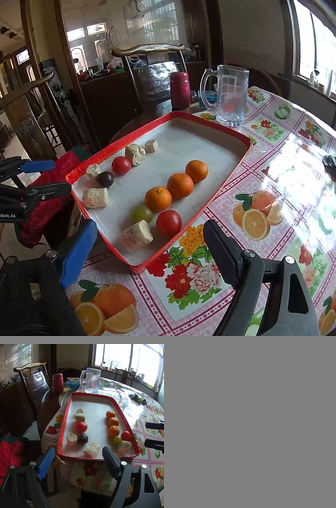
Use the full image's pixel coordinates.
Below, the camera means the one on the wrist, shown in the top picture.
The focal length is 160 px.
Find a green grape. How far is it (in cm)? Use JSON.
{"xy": [142, 213], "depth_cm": 19.1}
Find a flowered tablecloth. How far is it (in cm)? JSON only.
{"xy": [274, 206], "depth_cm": 18.5}
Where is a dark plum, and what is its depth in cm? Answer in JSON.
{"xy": [105, 179], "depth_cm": 24.5}
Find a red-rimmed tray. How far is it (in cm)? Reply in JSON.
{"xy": [214, 161], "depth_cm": 26.8}
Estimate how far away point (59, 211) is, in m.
0.553
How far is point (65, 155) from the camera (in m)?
0.696
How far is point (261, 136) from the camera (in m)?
0.311
